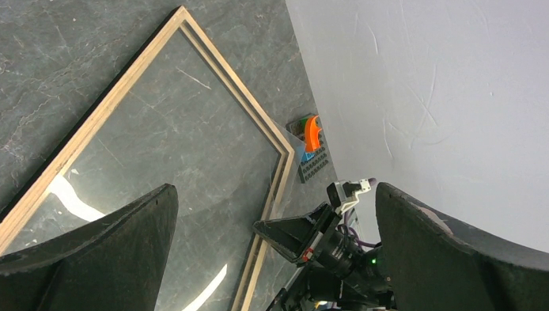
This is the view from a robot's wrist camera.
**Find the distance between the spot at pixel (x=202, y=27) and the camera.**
About 531 millimetres

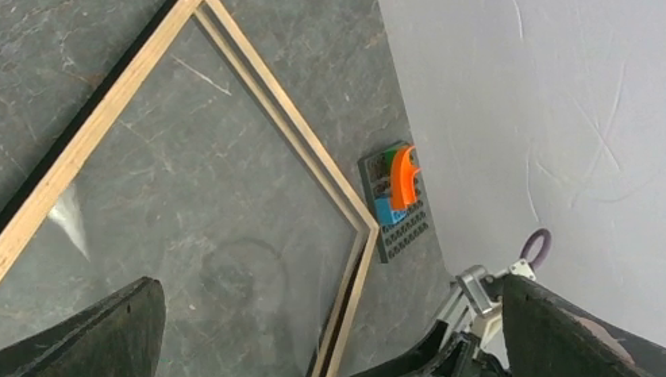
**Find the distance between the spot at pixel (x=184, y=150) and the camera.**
About 460 millimetres

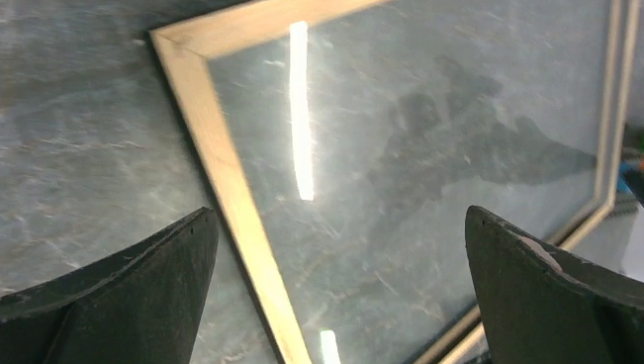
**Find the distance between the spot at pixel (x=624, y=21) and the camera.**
About 425 millimetres

